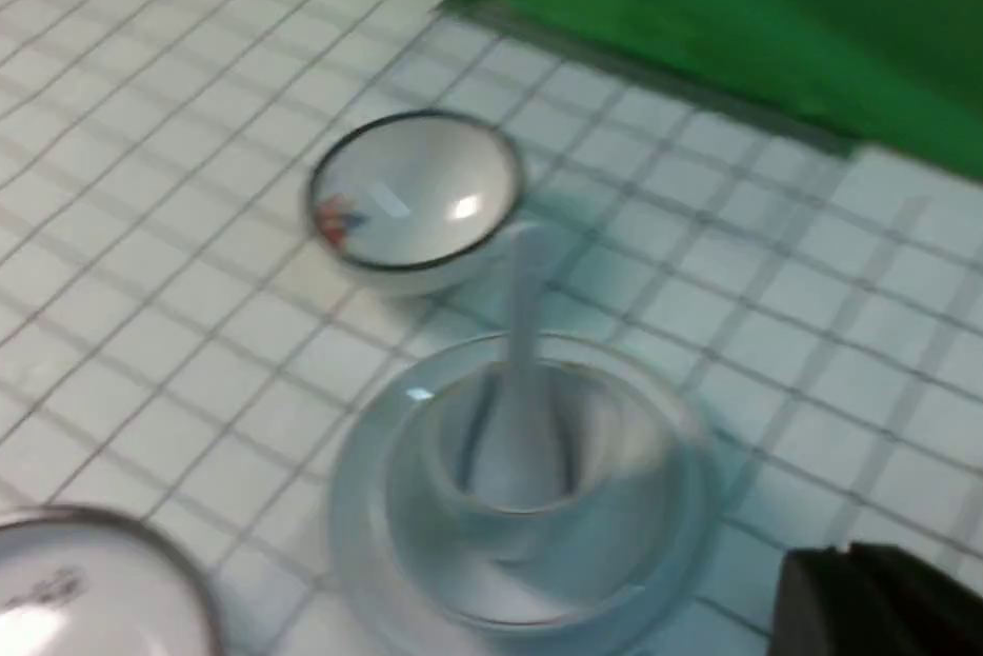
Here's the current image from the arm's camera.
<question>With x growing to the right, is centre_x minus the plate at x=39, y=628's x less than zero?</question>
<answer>no</answer>
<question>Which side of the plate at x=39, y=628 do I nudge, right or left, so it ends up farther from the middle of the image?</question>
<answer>right</answer>
